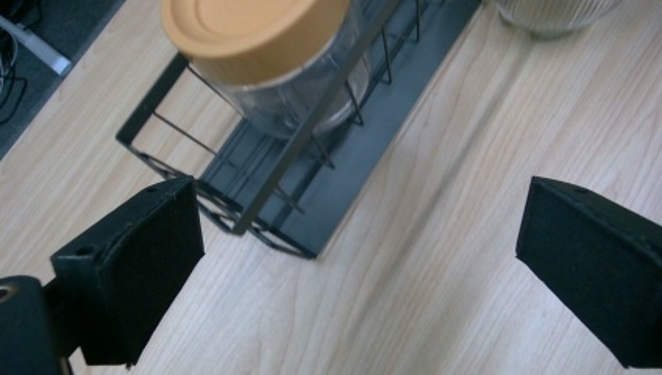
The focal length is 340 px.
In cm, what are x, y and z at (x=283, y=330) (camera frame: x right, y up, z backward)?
(-3.1, -9.2, -21.8)

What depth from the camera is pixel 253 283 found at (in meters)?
0.23

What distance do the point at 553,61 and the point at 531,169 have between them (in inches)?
3.08

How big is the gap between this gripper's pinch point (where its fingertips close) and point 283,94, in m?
0.06

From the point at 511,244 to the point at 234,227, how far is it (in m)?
0.16

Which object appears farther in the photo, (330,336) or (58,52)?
(58,52)

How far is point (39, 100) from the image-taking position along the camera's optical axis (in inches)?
54.78

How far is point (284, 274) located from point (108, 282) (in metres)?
0.18

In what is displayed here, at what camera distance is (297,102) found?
0.488ft

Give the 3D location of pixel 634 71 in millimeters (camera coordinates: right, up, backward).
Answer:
(187, 72, -207)

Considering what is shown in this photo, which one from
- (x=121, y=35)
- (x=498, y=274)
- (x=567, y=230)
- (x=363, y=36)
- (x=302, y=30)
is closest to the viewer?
(x=567, y=230)

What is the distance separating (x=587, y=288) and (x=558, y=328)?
0.456 ft

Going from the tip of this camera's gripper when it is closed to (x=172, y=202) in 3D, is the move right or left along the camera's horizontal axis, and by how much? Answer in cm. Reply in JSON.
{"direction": "left", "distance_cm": 4.5}

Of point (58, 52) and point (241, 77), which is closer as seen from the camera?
point (241, 77)

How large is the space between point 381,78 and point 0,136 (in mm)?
1812

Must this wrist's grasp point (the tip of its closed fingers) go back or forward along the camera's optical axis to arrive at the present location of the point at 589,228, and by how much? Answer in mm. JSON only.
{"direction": "back", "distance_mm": 43}

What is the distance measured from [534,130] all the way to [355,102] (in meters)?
0.12

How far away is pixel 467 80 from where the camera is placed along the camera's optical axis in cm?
23.5

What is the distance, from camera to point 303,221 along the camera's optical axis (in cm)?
22.9

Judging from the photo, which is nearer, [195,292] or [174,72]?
[174,72]

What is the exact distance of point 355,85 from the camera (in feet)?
0.55

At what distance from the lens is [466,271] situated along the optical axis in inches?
7.86

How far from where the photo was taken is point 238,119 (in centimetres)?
28.1

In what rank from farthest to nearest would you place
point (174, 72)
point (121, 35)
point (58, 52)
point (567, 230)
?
point (58, 52)
point (121, 35)
point (174, 72)
point (567, 230)

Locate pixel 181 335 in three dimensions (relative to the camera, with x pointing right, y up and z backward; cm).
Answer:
(-10.5, -10.3, -23.6)

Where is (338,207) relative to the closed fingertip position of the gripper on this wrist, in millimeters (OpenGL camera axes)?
(-5, -11, -118)

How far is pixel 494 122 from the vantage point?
0.22m
